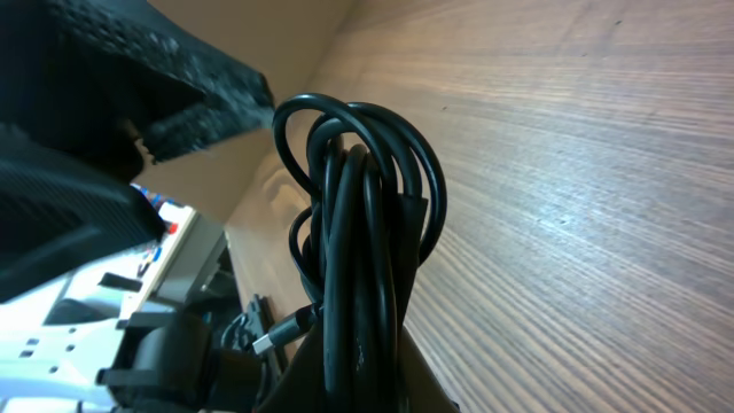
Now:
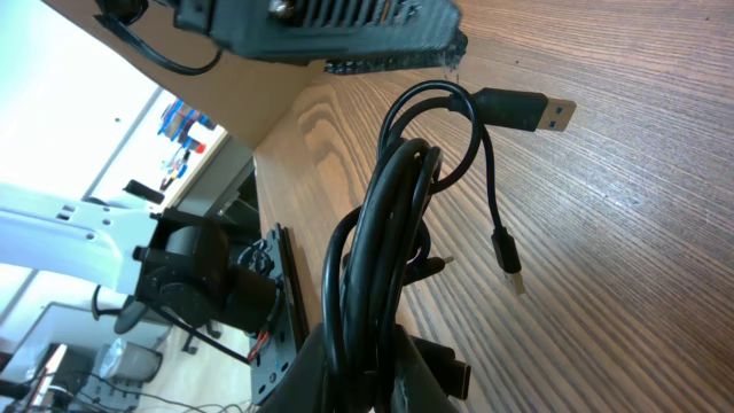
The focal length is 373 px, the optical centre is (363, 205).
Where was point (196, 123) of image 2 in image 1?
[165, 203]
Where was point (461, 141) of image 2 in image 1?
hidden
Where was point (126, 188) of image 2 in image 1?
[101, 282]
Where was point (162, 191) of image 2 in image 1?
[139, 277]
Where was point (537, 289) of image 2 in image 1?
[498, 318]
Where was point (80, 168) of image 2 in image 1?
hidden
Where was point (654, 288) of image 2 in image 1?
[592, 299]
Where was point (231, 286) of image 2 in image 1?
[215, 371]
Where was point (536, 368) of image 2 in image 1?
[511, 396]
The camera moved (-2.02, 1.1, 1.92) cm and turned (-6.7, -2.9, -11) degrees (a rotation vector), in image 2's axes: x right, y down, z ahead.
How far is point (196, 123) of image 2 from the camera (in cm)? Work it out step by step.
In image 1: (165, 203)
Lens distortion: small
Corrected for the turn = (165, 203) rotated by (6.7, 2.9, 11) degrees = (194, 124)
Parallax in x = 194 - 196 = -2 px, too small to triangulate
Estimated depth ≈ 186.6 cm
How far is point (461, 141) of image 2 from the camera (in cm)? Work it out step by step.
In image 1: hidden, so can't triangulate
Estimated depth ≈ 36.3 cm
